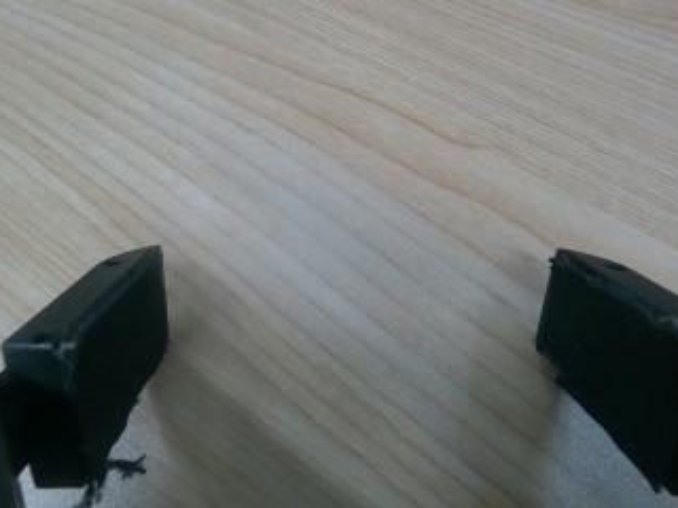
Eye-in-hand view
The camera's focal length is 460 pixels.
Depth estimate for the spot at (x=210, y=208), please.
The range from the camera to the spot at (x=210, y=208) is 163 millimetres.

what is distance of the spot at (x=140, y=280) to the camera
The spot at (x=140, y=280) is at a depth of 94 millimetres.

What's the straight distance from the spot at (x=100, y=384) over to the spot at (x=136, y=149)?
In the real scene, the spot at (x=100, y=384) and the spot at (x=136, y=149) are separated by 123 millimetres, point to point.

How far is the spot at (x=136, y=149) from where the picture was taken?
The spot at (x=136, y=149) lies at roughly 174 millimetres from the camera.

